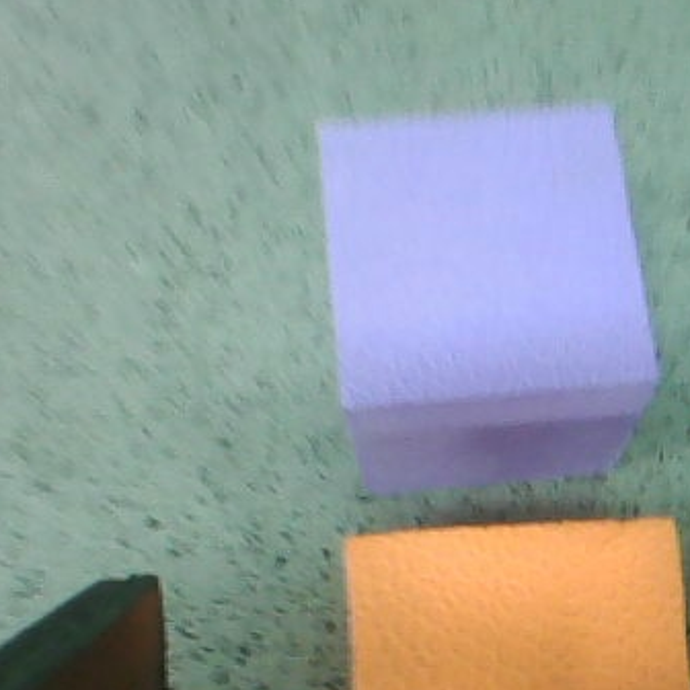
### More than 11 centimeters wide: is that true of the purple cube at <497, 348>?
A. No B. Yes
A

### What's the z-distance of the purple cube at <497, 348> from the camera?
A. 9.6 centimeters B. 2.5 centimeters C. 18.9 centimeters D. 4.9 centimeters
C

